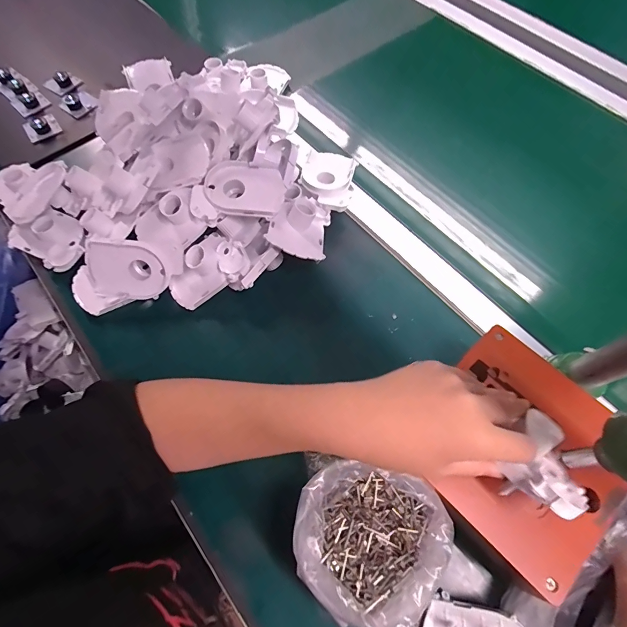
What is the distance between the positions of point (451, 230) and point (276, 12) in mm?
1352

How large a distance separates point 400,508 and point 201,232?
0.343 metres

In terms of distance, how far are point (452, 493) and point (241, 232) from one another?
1.111 feet

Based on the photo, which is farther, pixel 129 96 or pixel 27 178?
pixel 129 96

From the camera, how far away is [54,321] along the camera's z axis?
0.684 metres

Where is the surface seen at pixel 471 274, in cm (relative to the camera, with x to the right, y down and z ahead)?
(19.5, -4.8, 45.5)

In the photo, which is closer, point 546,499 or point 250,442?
point 546,499

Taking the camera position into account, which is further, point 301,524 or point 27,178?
point 27,178

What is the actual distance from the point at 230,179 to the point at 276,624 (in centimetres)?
43.3

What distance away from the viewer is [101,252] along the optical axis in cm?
39.5

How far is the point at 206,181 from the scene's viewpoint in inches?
16.46

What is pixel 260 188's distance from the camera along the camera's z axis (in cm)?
42.3

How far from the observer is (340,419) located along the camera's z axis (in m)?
0.252

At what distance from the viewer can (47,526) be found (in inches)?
8.65

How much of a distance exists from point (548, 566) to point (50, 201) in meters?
0.617

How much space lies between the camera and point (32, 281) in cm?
69.0

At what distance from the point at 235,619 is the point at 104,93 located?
2.081 feet

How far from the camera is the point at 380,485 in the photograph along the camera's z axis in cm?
28.7

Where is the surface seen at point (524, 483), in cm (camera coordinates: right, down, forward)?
(14.0, 11.3, 24.6)

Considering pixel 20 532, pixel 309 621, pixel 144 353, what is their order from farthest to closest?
1. pixel 144 353
2. pixel 309 621
3. pixel 20 532

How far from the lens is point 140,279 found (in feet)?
1.357

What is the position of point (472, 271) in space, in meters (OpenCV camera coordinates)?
(0.195, -0.052, 0.455)

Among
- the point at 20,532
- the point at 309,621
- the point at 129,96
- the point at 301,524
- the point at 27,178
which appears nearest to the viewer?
the point at 20,532
